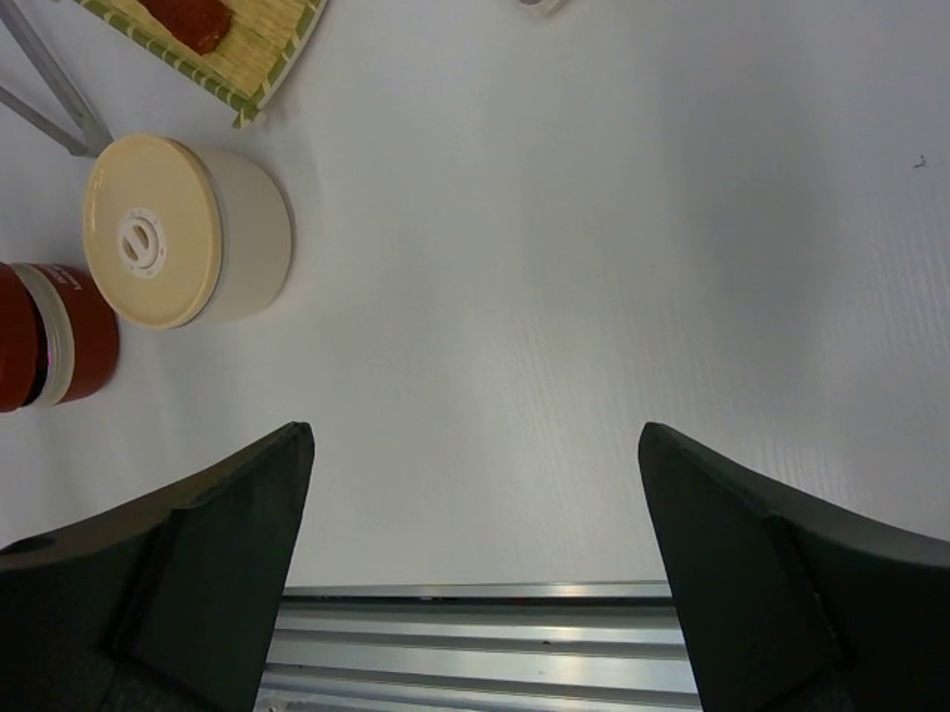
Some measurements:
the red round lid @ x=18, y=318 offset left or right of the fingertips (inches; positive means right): -13
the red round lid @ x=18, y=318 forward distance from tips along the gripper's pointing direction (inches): 8
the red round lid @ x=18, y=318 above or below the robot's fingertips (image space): above
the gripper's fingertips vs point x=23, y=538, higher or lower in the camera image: higher
